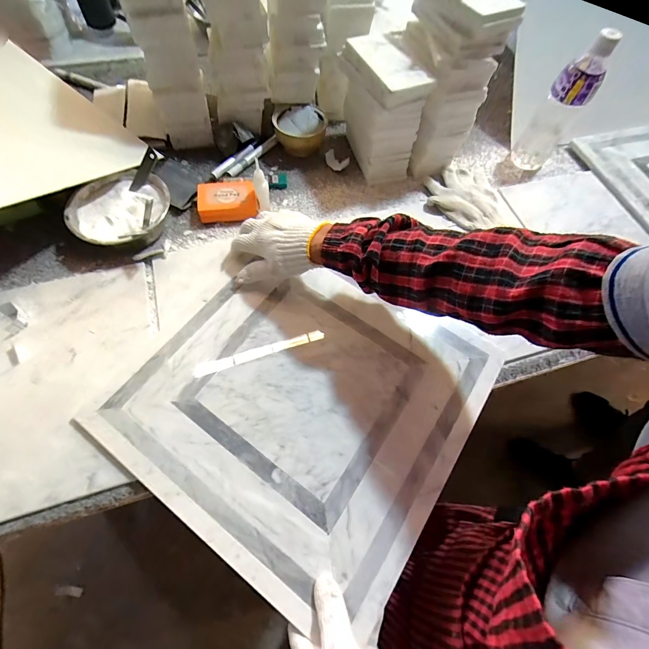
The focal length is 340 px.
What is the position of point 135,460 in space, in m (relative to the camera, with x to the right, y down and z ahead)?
(-0.215, 0.155, 0.377)

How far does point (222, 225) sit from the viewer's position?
0.56 metres

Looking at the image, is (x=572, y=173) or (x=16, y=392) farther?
(x=572, y=173)

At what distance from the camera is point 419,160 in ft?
1.97

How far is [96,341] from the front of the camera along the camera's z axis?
0.44 metres

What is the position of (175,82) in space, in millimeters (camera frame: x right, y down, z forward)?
(-251, -406, 559)

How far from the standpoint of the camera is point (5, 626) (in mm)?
899

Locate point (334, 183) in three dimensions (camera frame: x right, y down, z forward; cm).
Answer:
(1.7, -25.7, 61.4)

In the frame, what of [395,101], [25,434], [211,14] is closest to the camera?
[25,434]

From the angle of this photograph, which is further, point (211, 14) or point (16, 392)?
point (211, 14)

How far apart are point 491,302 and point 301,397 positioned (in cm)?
24.1

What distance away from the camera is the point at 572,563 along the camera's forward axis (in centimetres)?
23.5

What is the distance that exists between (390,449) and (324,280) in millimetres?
245

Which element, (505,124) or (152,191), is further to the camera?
(505,124)

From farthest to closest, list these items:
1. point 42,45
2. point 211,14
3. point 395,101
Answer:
1. point 42,45
2. point 211,14
3. point 395,101

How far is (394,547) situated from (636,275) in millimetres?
328

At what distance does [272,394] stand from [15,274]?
436 mm

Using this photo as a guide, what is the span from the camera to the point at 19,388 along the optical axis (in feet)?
1.35

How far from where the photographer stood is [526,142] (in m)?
0.63

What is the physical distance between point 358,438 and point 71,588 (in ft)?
3.67

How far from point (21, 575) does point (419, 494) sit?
49.77 inches

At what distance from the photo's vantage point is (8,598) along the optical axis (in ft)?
3.06

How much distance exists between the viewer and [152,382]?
0.42 metres
